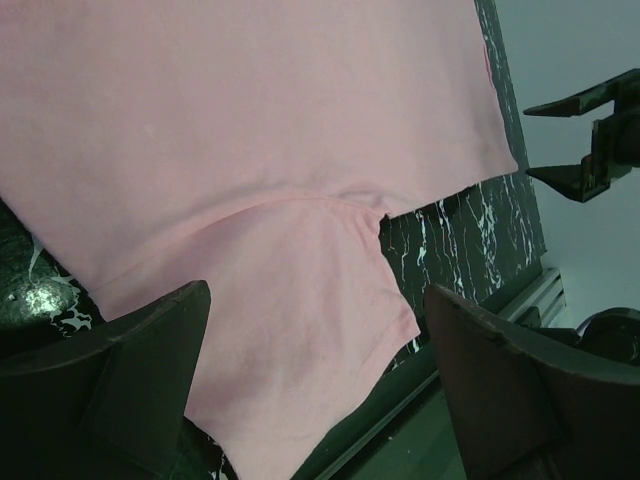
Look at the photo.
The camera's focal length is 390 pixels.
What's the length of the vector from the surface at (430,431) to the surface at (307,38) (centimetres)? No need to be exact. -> Roughly 33 centimeters.
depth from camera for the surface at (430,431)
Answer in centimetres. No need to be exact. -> Roughly 33 centimeters.
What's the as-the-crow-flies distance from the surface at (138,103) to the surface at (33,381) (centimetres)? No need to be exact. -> Roughly 16 centimeters.
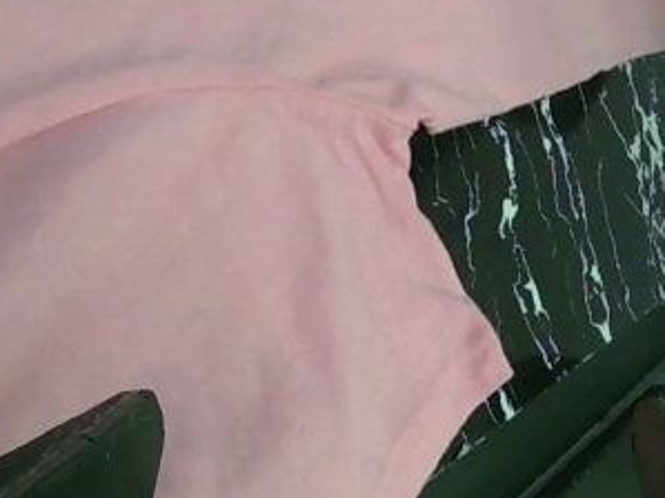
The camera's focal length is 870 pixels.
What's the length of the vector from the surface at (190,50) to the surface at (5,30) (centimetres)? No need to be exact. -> Roughly 5 centimeters.
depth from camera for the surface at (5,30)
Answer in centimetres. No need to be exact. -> Roughly 21 centimeters.
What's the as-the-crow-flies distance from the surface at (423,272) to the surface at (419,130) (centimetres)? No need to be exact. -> Roughly 6 centimeters.
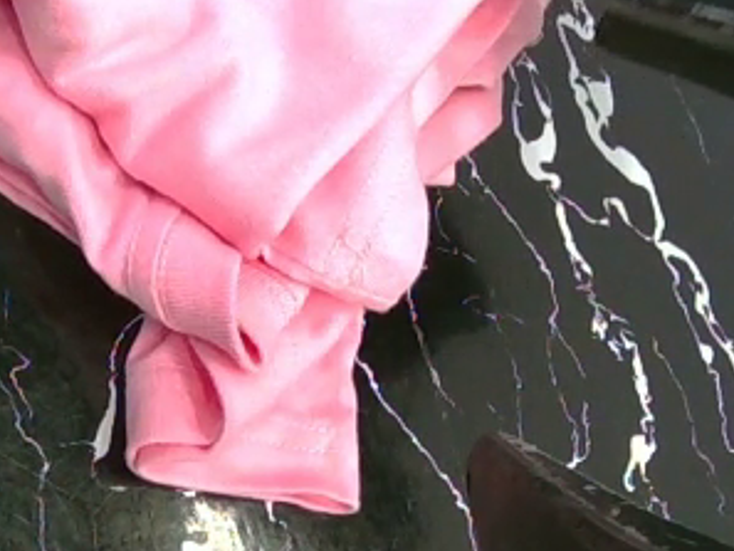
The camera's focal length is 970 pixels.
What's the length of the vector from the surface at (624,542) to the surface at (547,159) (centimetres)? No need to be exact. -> Roughly 24 centimeters.
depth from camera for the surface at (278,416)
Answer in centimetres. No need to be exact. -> Roughly 23 centimeters.
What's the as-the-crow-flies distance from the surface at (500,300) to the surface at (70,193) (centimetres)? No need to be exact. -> Roughly 14 centimeters.
